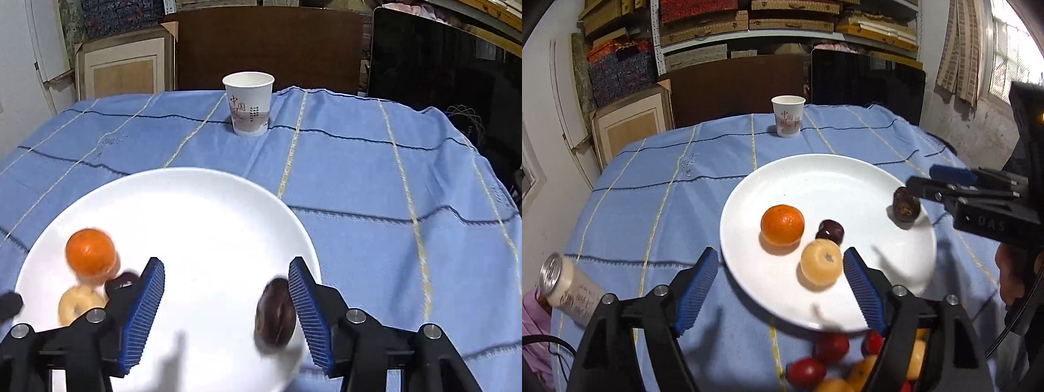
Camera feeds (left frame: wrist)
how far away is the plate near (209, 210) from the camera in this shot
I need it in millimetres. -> Around 271 millimetres.
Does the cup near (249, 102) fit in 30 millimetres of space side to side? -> No.
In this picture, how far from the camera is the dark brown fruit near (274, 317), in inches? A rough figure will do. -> Around 6 inches.
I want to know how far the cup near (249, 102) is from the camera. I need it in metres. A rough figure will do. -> Around 0.36 metres.
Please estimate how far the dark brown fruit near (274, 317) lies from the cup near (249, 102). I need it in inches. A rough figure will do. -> Around 11 inches.
